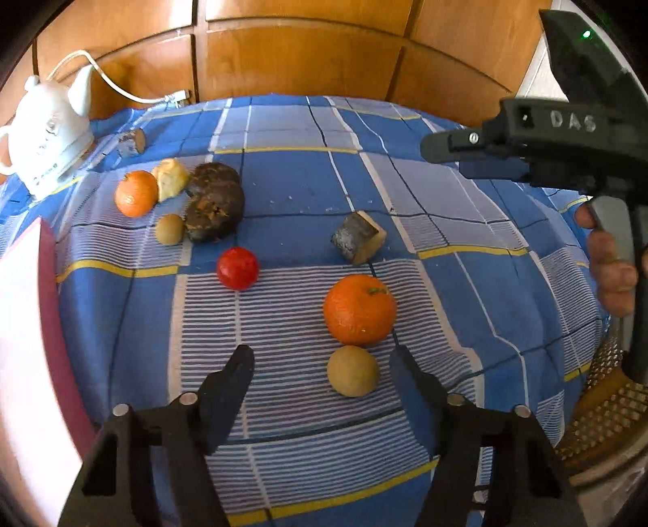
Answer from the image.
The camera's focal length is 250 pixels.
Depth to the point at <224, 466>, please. Roughly 9.1 cm
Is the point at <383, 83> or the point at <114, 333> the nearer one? The point at <114, 333>
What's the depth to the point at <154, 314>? Roughly 12.9 cm
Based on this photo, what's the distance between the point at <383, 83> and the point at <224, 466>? Roughly 60.1 cm
